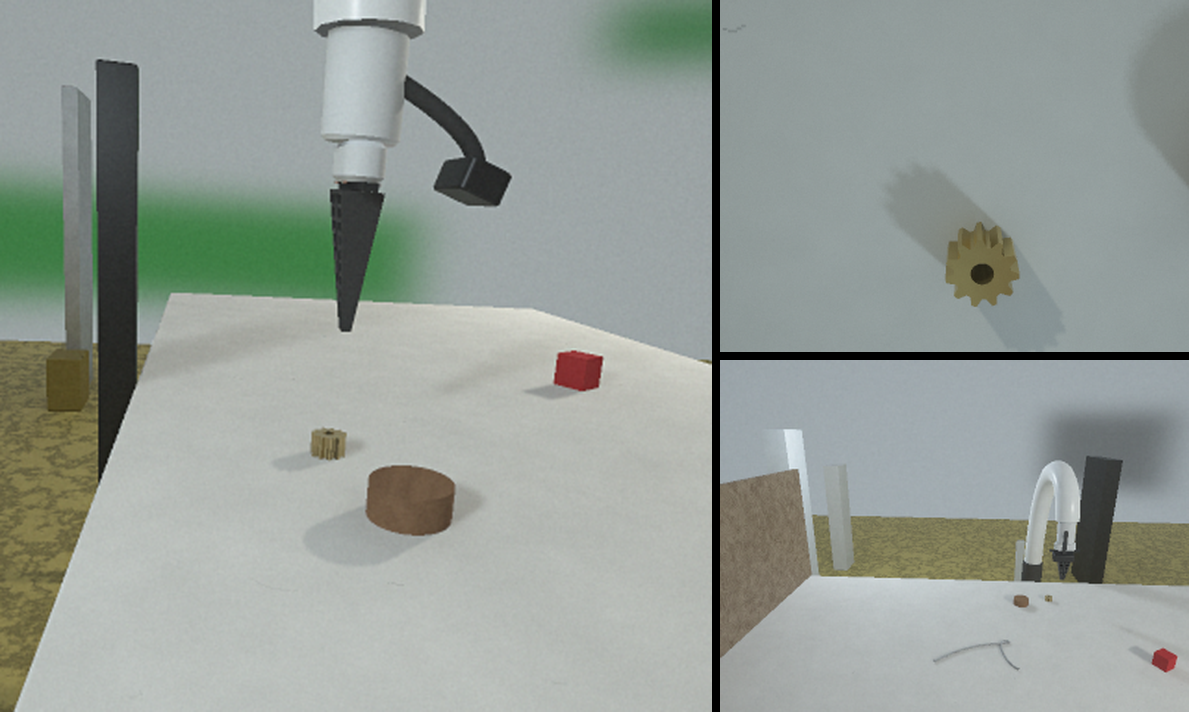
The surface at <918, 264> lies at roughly 206 mm from the camera.
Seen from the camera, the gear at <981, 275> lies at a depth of 197 mm.
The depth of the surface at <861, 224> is 202 mm.
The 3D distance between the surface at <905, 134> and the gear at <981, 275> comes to 57 mm.
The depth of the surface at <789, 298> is 211 mm.
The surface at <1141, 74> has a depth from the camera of 185 mm.
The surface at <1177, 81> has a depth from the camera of 185 mm.
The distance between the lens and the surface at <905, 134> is 192 mm.
